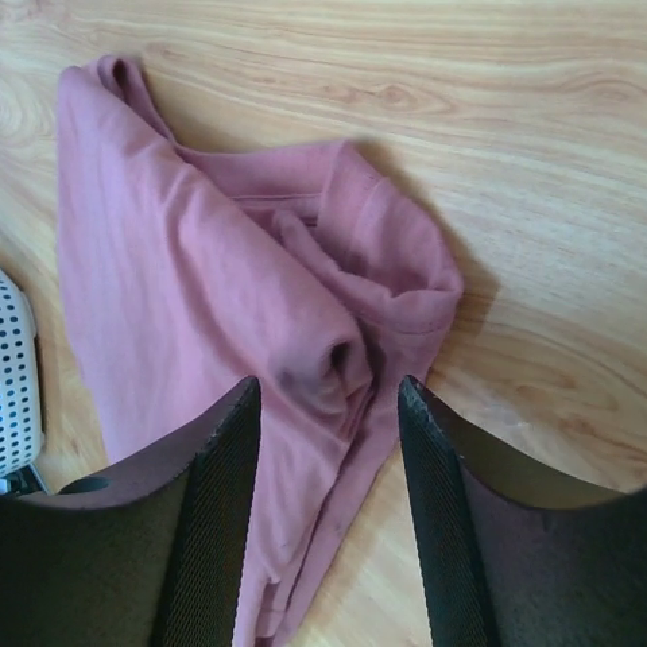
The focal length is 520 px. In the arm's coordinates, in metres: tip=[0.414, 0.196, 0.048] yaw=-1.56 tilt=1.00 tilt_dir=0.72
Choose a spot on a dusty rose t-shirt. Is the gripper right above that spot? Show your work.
Dusty rose t-shirt: at (281, 266)
Going straight down, the gripper lands at: (366, 381)
Error right in the image ≈ -0.028 m
Error up in the image ≈ 0.034 m
Image right, in the arm's axes = (cos(yaw), sin(yaw)) = (cos(-1.56), sin(-1.56)) = (0.011, -1.000)
Image up, in the arm's axes = (-sin(yaw), cos(yaw)) = (1.000, 0.011)
Move = error right × image right + error up × image up = -0.028 × (0.011, -1.000) + 0.034 × (1.000, 0.011) = (0.034, 0.028) m
Goal = tip + move = (0.414, 0.196) + (0.034, 0.028) = (0.448, 0.224) m
Length of the move = √(0.034² + 0.028²) = 0.044 m
Lined up (within 0.02 m)? 0.044 ≥ 0.02, so no
